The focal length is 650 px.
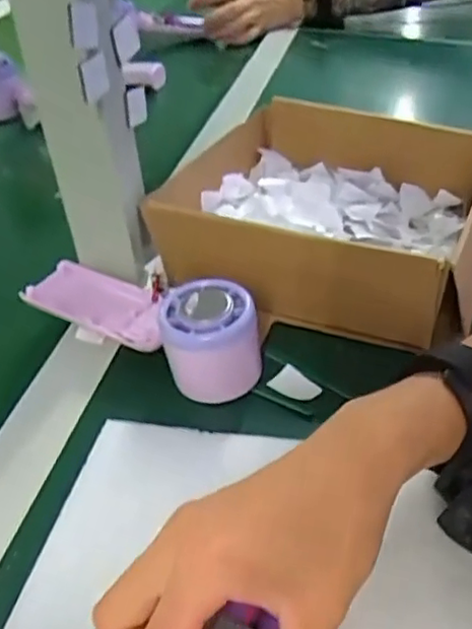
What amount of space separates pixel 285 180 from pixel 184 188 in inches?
3.68

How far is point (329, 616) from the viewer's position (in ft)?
0.761

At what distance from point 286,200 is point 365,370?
0.185 meters

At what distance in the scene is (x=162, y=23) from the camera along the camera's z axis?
0.945 meters

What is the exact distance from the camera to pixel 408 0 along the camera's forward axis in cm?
101.5

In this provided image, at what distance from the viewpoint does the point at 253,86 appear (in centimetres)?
114.8

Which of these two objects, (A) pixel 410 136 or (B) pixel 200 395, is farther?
(A) pixel 410 136

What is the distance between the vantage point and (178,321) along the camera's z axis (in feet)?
1.240

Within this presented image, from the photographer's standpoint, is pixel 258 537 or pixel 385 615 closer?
pixel 258 537

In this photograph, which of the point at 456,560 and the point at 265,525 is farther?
the point at 456,560

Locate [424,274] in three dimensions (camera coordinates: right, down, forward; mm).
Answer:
(113, -24, 381)

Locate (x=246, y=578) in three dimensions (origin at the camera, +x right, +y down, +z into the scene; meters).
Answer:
(0.003, 0.096, 0.227)

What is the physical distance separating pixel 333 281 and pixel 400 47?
2.257ft

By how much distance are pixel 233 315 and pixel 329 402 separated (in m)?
0.080

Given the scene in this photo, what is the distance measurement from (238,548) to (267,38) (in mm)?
946

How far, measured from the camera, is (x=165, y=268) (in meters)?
0.471

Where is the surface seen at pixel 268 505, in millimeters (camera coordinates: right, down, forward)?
(12, 73, 240)

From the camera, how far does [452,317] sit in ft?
1.304

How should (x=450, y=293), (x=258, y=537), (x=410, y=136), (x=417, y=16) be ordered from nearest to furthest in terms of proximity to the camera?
(x=258, y=537) → (x=450, y=293) → (x=410, y=136) → (x=417, y=16)

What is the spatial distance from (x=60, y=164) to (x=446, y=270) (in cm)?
24.4

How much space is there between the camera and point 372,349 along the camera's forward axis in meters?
0.428

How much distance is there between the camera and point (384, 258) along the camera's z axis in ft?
1.273

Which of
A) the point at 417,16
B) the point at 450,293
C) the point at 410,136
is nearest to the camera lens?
the point at 450,293
